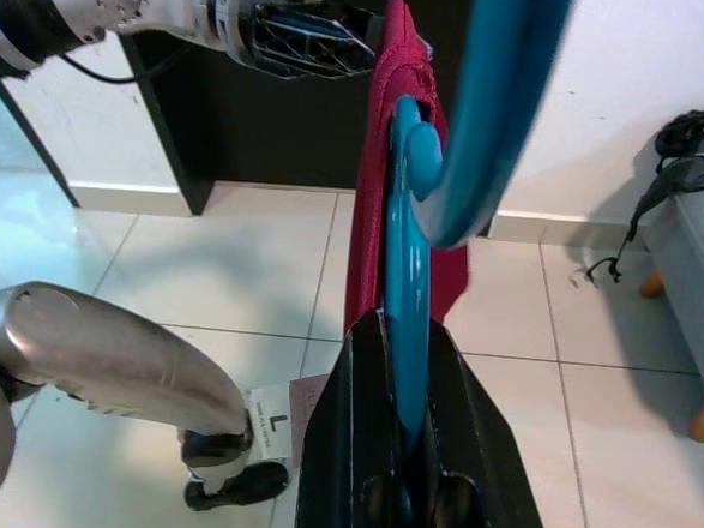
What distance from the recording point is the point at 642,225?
3.569ft

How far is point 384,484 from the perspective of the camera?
0.064m

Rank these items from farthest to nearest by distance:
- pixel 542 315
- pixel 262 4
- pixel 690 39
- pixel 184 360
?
pixel 542 315 → pixel 690 39 → pixel 184 360 → pixel 262 4

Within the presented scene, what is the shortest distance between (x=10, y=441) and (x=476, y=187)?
41.4cm

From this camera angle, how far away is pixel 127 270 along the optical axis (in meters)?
1.201

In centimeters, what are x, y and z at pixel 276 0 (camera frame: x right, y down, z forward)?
(-4.5, -15.7, 29.0)

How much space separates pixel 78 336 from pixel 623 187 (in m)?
1.079

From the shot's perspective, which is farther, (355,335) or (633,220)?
(633,220)

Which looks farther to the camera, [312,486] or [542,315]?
[542,315]

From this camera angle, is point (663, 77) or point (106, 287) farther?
point (106, 287)

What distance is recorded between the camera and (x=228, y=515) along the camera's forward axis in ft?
2.827

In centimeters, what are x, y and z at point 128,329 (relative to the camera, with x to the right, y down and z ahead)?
(-20.2, 5.9, 44.4)

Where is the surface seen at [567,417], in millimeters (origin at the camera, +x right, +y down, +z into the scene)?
(432, 305, 979)

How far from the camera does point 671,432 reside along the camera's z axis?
94.9cm

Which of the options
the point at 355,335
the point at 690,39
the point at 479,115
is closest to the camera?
the point at 479,115

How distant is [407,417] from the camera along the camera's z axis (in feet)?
0.231

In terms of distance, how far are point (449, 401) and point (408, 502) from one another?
0.015 metres

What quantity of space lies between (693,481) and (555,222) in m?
0.585

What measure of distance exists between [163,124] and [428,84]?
109.0 centimetres

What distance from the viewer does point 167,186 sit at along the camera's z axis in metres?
1.246

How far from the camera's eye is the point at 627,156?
1011mm

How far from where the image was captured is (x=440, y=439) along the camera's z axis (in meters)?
0.067

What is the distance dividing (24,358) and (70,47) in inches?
8.92
